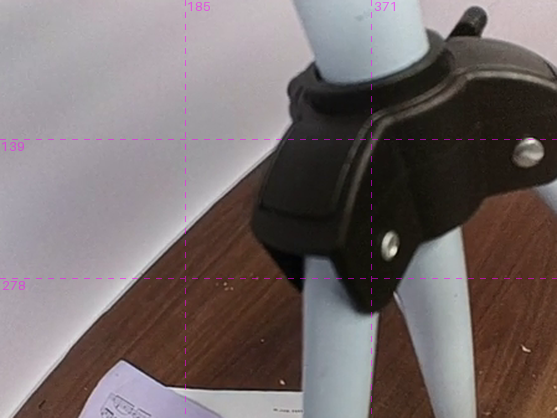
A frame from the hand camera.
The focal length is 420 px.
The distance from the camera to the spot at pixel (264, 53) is 25.3 inches.
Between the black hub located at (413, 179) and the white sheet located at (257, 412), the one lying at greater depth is the white sheet.
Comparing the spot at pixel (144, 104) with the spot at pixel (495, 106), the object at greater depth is the spot at pixel (144, 104).
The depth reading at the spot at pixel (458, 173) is 2.5 inches.
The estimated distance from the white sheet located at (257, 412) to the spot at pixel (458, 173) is 12.7 inches.
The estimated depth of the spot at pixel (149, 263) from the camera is 22.1 inches.
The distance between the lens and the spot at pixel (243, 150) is 25.8 inches.
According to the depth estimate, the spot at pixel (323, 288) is 2.5 inches from the camera.
